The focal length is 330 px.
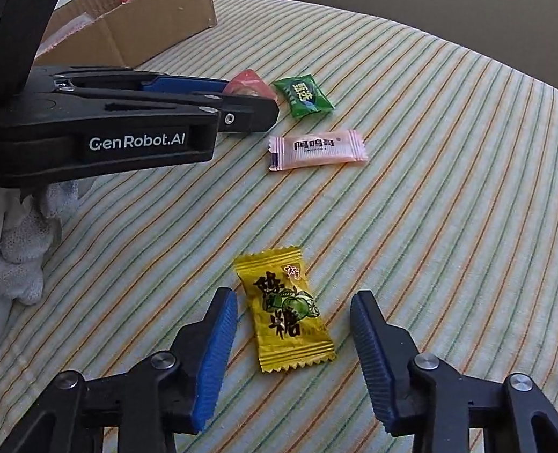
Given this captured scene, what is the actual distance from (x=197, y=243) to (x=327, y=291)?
0.062 metres

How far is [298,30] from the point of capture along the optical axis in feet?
0.777

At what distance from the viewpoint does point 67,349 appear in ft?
0.409

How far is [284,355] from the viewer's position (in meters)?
0.112

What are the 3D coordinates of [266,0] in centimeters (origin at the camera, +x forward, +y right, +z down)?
(28.4, -1.5, -23.2)

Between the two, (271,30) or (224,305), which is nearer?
(224,305)

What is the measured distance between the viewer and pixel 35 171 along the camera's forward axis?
7.6cm

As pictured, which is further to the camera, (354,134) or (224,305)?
(354,134)

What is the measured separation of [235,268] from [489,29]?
1.858 ft

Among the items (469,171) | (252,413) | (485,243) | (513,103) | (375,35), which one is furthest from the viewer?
(375,35)

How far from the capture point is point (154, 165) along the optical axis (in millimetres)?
100

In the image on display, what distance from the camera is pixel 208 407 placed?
0.072 meters

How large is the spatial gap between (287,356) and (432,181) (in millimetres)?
106

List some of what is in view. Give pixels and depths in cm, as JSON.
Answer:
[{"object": "yellow candy wrapper", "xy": [285, 311], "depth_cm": 11.9}]

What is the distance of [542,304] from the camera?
107 millimetres

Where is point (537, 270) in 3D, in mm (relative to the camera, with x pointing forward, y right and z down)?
(115, 117, 21)

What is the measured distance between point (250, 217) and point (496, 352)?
12.2 cm

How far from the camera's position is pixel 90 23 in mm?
184
